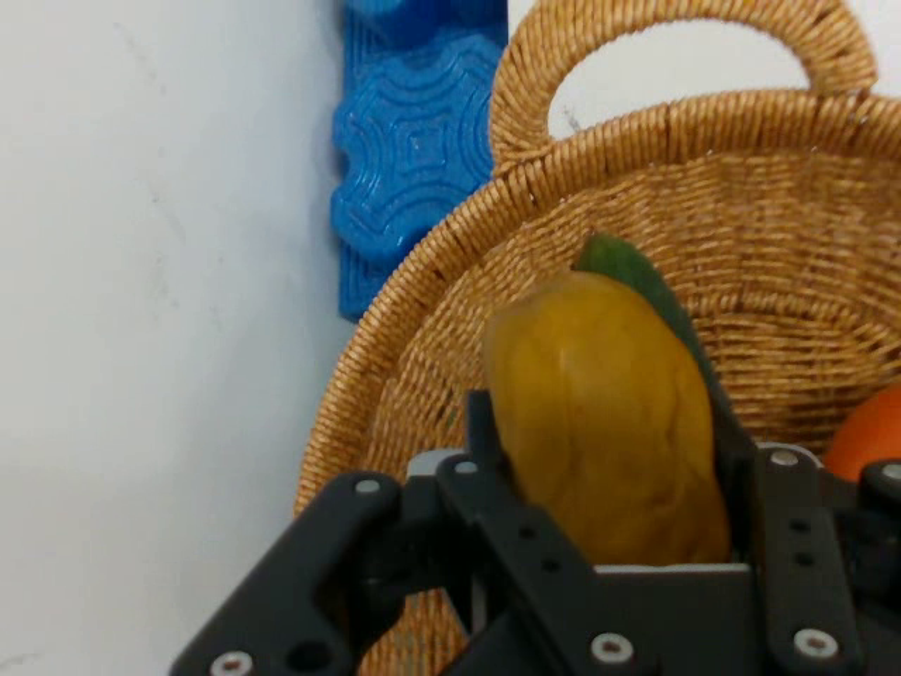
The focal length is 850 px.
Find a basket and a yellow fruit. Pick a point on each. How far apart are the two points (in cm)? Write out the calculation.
Basket: pixel (758, 197), depth ≈ 28.6 cm
Yellow fruit: pixel (599, 393), depth ≈ 15.9 cm
Gap across the image ≈ 9.4 cm
Depth gap = 28.6 − 15.9 = 12.7 cm
Distance = √(gap across the image² + depth gap²) = √(9.4² + 12.7²) = 15.8 cm
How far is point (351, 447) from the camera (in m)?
0.29
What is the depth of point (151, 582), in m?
0.36
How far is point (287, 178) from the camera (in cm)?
47.5
